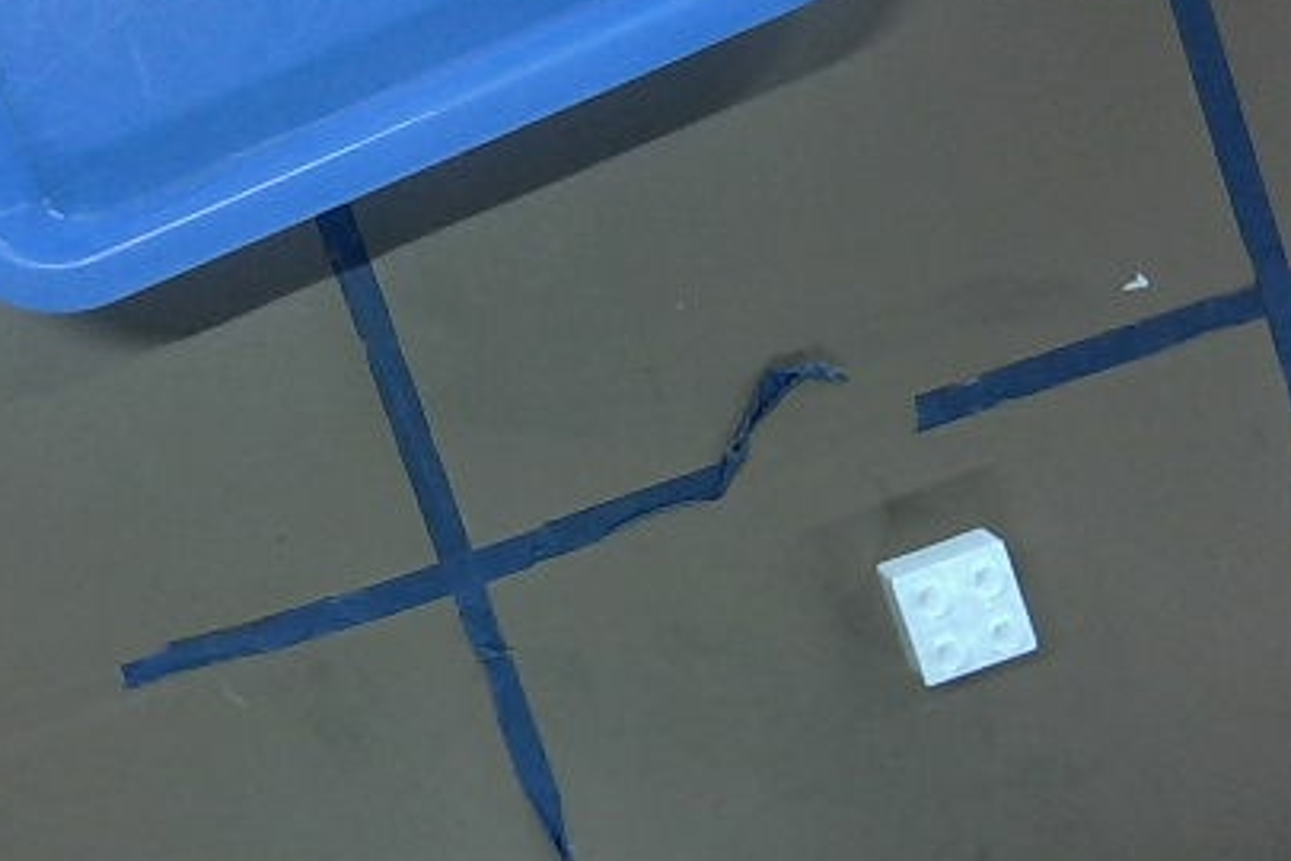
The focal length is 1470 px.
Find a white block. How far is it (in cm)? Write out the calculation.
Location: (951, 594)
Edges: (937, 545), (979, 669)
Size in pixels = √((979 − 937)² + (669 − 545)²) = 131 px
True size ≈ 3.6 cm
Depth = focal length × true size ÷ size in pixels = 1470 × 3.6 ÷ 131 = 40.4 cm
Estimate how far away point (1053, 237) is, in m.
0.399
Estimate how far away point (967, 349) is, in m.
0.402
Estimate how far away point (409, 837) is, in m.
0.413
